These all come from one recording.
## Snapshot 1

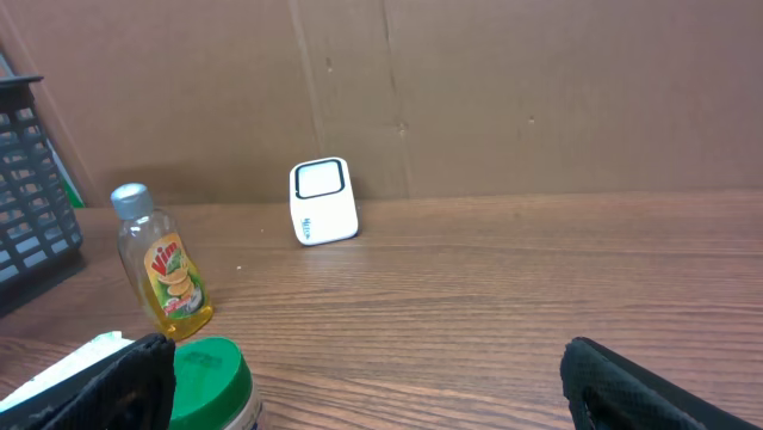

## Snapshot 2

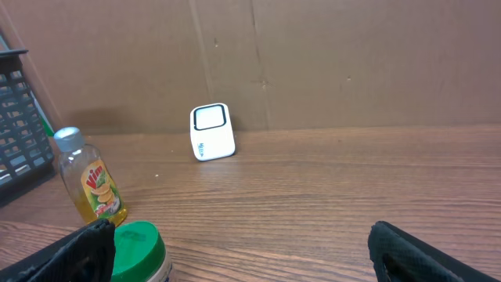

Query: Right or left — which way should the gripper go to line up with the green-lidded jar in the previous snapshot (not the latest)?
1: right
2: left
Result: 2
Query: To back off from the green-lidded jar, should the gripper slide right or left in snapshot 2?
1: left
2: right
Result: 2
